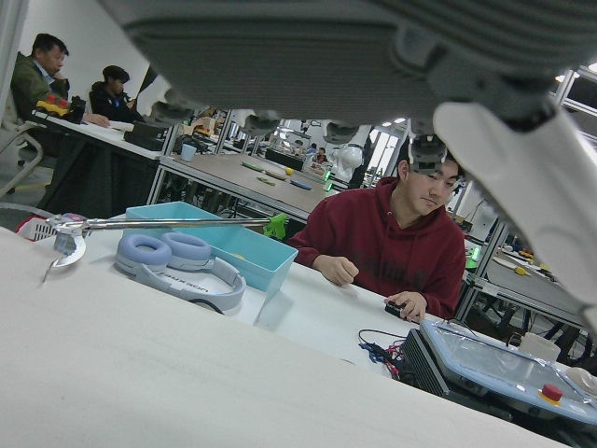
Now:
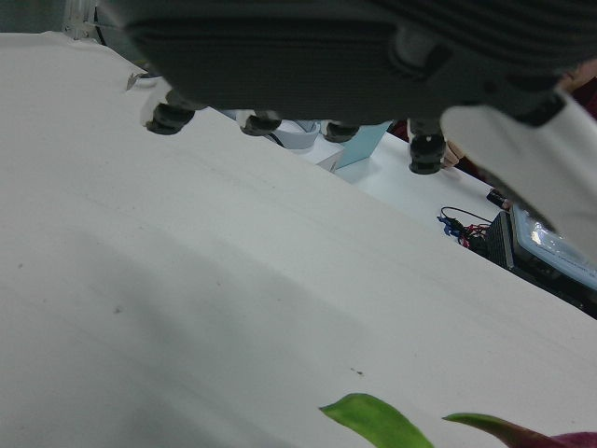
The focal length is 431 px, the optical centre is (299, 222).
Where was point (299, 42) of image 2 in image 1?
on the gripper
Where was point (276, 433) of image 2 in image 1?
out of view
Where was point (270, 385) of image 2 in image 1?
out of view
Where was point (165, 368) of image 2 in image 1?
out of view
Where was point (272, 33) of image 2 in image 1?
on the gripper
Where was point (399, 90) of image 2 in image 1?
on the gripper
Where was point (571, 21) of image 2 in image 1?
on the gripper
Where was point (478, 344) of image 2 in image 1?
out of view
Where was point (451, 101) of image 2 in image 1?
on the gripper
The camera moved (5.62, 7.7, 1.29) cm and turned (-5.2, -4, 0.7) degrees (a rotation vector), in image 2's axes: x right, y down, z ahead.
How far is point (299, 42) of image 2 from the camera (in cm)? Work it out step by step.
Match in image 1: it moves with the camera, so can't triangulate
Depth by eye: about 7.8 cm
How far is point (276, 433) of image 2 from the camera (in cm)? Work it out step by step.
Match in image 1: out of view, so can't triangulate
Depth by eye: about 26.9 cm
